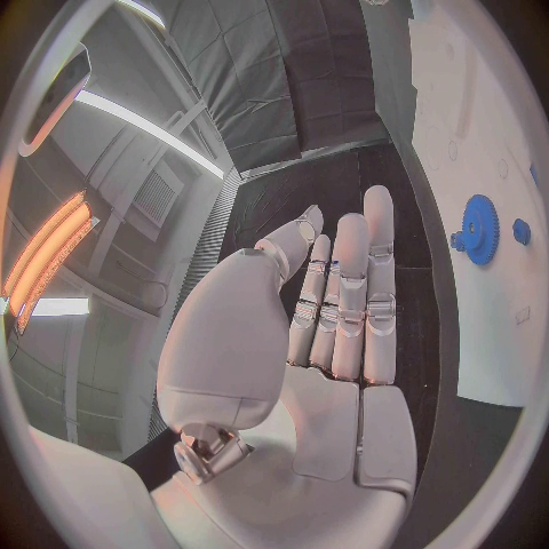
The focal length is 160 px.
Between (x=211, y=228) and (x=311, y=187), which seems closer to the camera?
(x=311, y=187)

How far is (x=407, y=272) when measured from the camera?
0.590 meters

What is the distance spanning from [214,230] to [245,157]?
59.1cm

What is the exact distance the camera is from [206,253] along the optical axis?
46.49 inches

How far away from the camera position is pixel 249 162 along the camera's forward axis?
1.251 meters

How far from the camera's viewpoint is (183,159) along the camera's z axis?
1651 mm

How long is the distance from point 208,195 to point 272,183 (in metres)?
0.928

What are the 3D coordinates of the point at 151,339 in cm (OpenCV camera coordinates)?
(-118.2, 47.9, 112.7)

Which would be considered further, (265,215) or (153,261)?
(153,261)

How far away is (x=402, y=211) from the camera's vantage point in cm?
65.5

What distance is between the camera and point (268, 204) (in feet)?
3.519

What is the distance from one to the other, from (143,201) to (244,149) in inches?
46.15

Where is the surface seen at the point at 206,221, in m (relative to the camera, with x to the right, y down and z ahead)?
(-0.698, -0.430, 1.399)

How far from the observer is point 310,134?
0.973 meters

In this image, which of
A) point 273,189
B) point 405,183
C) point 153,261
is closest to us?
point 405,183

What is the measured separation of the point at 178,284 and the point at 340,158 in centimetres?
155.3

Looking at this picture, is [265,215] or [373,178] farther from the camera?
[265,215]

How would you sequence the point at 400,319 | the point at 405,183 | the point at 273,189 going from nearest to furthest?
the point at 400,319 < the point at 405,183 < the point at 273,189

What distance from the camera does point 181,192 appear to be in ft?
5.472

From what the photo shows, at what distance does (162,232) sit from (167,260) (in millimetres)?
299

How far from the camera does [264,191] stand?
1.150 meters

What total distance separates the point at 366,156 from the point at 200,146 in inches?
85.08

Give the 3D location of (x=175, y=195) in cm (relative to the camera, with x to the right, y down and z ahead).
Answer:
(-126.5, -80.6, 158.7)
